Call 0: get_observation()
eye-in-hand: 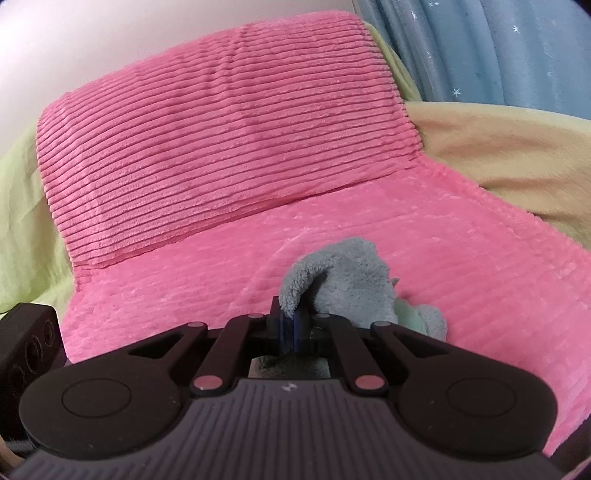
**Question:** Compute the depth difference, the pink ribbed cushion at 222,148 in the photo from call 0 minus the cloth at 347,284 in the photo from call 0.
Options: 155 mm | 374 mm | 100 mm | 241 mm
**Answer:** 374 mm

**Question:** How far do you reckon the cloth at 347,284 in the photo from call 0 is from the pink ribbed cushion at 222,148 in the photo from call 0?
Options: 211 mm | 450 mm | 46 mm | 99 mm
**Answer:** 450 mm

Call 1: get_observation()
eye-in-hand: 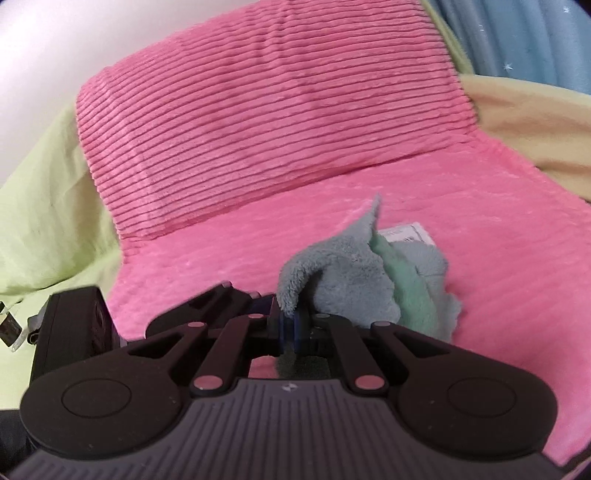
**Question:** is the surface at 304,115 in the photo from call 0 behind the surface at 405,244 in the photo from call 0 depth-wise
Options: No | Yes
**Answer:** Yes

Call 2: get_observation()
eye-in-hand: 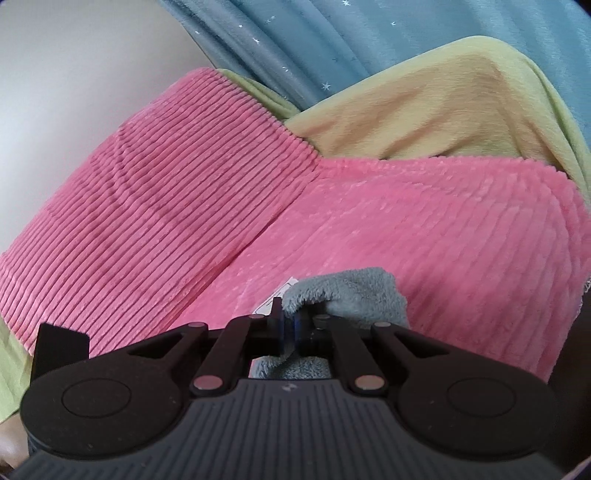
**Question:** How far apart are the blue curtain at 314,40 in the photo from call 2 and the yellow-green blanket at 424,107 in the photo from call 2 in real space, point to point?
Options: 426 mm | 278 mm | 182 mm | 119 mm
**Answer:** 426 mm

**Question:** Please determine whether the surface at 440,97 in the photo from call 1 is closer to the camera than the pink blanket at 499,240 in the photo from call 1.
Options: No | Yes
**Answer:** No

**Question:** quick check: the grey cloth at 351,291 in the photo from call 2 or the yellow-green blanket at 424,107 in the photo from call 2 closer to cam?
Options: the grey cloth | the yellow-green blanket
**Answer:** the grey cloth

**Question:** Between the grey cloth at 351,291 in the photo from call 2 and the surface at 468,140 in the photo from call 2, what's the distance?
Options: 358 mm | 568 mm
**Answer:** 358 mm

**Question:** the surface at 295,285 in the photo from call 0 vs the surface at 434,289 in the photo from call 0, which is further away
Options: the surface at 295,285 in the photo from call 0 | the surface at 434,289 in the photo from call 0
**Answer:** the surface at 434,289 in the photo from call 0

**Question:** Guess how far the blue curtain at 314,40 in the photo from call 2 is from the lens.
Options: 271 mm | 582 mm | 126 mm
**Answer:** 582 mm

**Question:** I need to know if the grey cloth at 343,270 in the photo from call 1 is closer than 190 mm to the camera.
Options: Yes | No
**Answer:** Yes

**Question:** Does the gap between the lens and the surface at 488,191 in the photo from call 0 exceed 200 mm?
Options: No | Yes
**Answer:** Yes

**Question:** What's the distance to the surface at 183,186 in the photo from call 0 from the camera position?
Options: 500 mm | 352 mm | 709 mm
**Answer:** 500 mm

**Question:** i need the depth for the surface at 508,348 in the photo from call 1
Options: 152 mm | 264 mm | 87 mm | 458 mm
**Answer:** 152 mm

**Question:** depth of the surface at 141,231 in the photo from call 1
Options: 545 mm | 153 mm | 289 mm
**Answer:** 545 mm

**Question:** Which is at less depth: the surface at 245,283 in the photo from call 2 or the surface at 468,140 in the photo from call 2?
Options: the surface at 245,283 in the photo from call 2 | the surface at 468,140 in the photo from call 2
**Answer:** the surface at 468,140 in the photo from call 2

